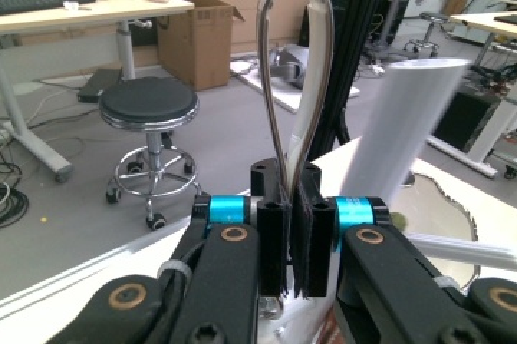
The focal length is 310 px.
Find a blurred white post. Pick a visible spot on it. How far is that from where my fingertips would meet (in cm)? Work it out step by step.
Where the fingertips would meet: pixel (279, 192), depth ≈ 11.4 cm
Blurred white post: pixel (408, 122), depth ≈ 9.4 cm
Forward = object depth − fingertip depth = 9.4 − 11.4 = -2.0 cm
Right of the fingertips ≈ 3.8 cm
Down from the fingertips ≈ -2.2 cm
Total distance = √(forward² + right² + down²) = √((-2.0)² + 3.8² + (-2.2)²) = 4.8 cm
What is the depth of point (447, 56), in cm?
322.3
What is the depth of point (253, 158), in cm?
157.2
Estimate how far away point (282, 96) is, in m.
2.118
